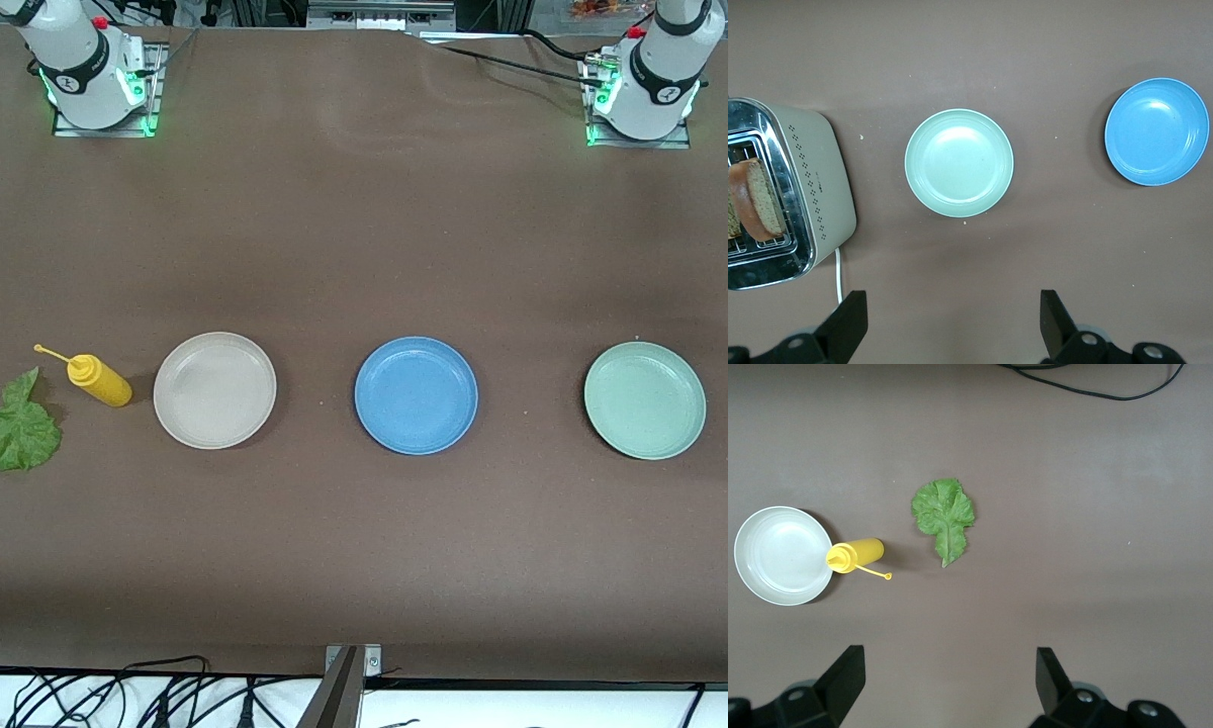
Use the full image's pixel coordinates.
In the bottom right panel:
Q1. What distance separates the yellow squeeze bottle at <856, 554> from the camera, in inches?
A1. 18.1

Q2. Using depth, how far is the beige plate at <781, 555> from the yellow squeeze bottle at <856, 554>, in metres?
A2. 0.245

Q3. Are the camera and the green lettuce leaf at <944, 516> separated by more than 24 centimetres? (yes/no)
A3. yes

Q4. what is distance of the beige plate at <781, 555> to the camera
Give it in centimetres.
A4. 59.2

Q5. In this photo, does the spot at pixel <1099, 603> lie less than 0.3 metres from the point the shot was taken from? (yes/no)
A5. no

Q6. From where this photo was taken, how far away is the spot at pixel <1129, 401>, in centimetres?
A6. 55.3

